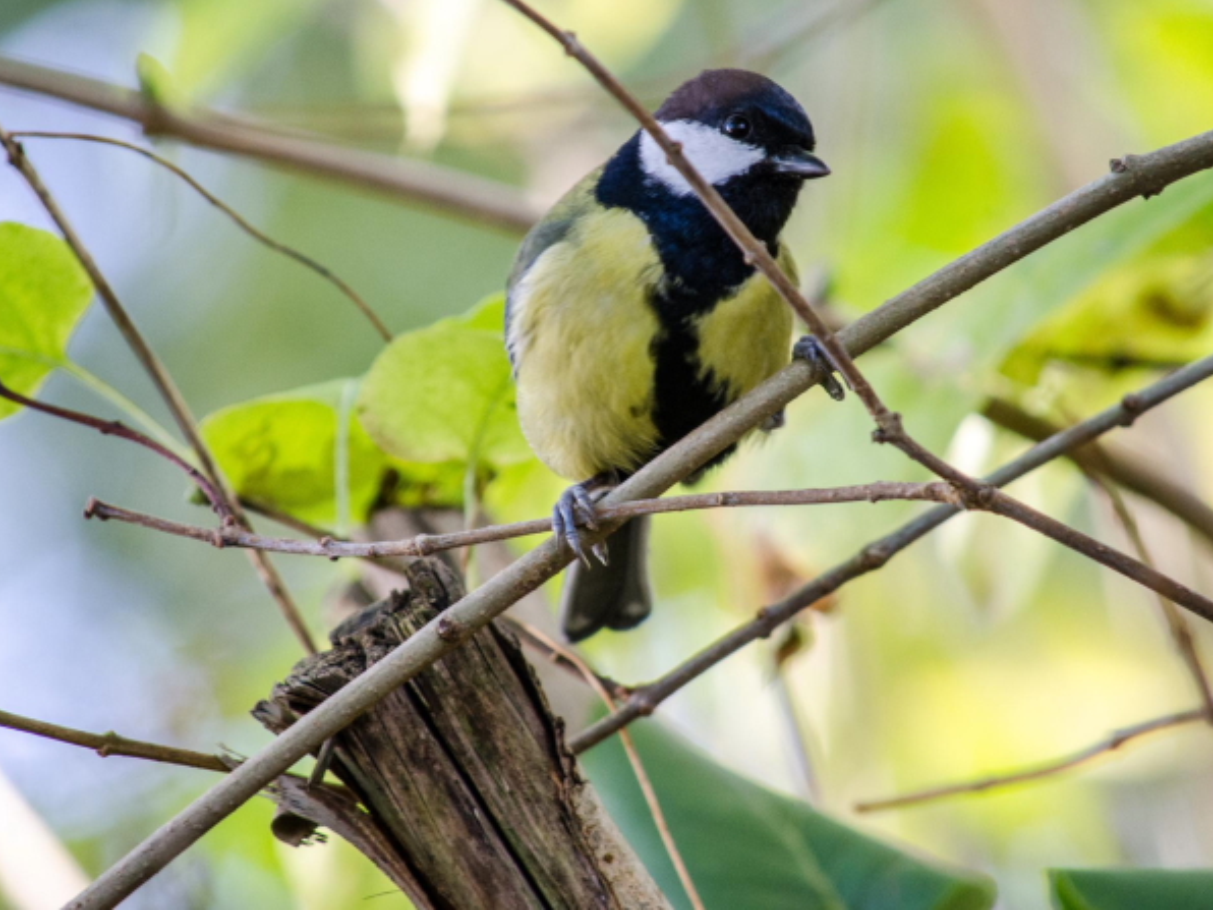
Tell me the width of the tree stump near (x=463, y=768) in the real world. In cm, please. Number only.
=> 4.0
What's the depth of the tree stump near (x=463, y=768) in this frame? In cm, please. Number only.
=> 36.0
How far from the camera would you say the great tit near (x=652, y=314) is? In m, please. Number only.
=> 0.456
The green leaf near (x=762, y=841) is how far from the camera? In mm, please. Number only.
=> 415
